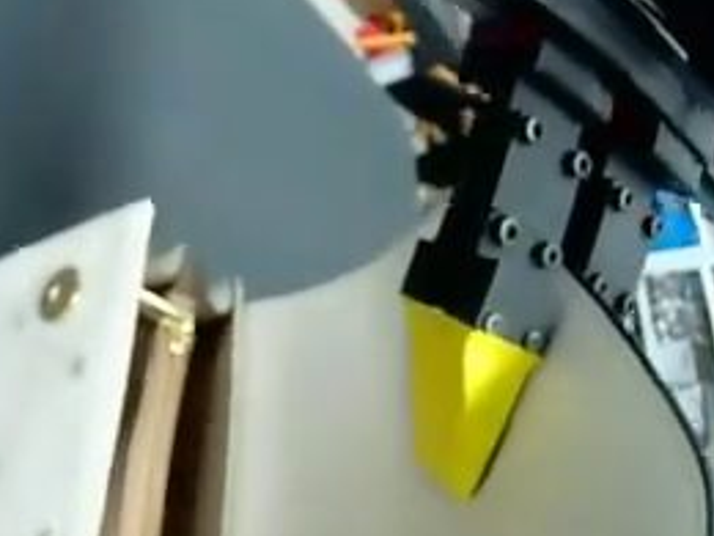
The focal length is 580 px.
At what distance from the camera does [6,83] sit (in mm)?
271

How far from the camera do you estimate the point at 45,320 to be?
6.13 inches

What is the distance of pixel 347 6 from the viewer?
2882mm

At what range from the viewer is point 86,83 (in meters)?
0.32

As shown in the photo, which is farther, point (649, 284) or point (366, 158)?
point (649, 284)

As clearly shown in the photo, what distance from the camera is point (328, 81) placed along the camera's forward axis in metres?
0.63

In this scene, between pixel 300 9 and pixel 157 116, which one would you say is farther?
pixel 300 9

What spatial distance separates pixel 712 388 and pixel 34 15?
2.80m

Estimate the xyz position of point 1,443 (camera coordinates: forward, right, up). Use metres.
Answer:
(0.138, -0.101, -0.046)

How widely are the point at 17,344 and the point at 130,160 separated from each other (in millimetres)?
206

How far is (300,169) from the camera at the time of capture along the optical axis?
20.40 inches

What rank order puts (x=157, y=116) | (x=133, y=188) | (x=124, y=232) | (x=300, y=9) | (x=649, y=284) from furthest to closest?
1. (x=649, y=284)
2. (x=300, y=9)
3. (x=157, y=116)
4. (x=133, y=188)
5. (x=124, y=232)

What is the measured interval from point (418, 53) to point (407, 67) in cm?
5.7

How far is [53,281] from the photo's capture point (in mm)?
163

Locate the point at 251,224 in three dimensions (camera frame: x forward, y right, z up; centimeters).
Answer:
(43.0, -7.6, 3.4)

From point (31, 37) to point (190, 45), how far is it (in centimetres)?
15.0

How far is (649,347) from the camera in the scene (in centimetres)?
254.3

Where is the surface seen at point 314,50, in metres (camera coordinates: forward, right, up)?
(0.622, -0.035, 0.245)

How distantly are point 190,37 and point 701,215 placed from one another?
2.97 meters

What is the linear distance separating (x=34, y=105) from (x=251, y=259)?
19.0cm

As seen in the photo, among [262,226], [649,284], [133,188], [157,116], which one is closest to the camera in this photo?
[133,188]

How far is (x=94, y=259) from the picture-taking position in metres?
0.16

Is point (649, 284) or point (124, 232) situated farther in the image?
point (649, 284)
